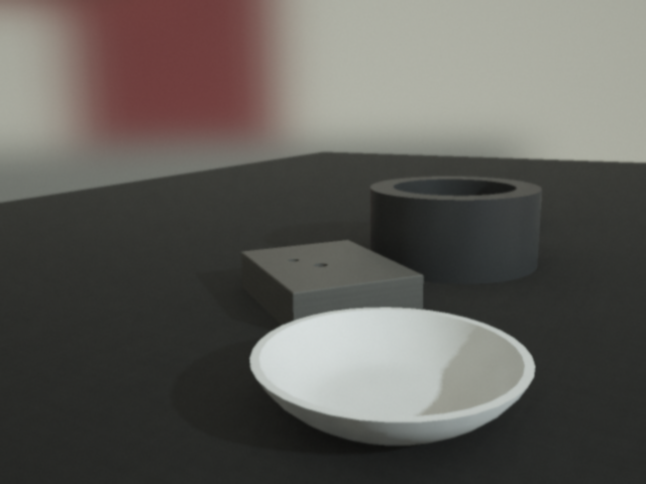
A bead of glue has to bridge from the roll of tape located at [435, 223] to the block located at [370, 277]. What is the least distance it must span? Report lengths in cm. 2.0cm
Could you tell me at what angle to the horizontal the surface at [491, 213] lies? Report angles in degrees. 90°
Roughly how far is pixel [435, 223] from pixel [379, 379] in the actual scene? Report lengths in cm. 14.4cm
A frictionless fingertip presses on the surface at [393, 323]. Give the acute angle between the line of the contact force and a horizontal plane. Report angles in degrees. 34°
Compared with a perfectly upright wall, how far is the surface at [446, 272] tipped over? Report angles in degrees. 0°
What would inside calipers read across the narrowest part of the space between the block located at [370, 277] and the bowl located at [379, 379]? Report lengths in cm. 2.9cm
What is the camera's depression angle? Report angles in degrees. 13°
